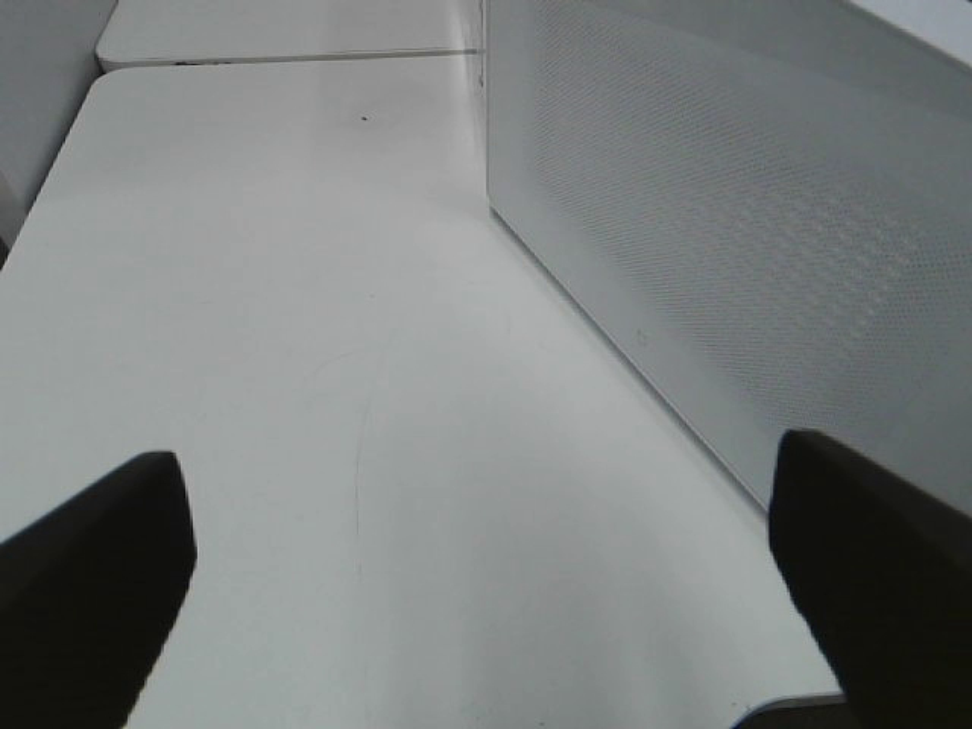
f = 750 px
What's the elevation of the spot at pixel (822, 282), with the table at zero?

14.8 centimeters.

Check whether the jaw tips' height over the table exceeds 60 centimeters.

No.

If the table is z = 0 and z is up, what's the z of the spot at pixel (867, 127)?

21.3 centimeters.

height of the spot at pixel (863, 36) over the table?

23.9 centimeters.

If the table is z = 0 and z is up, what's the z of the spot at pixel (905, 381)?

13.6 centimeters.

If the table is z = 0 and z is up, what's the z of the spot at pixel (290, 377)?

0.0 centimeters.

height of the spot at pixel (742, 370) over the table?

7.3 centimeters.

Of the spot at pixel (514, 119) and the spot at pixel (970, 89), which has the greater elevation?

The spot at pixel (970, 89).

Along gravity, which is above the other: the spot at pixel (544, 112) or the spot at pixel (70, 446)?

The spot at pixel (544, 112).

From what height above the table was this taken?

36.4 centimeters.

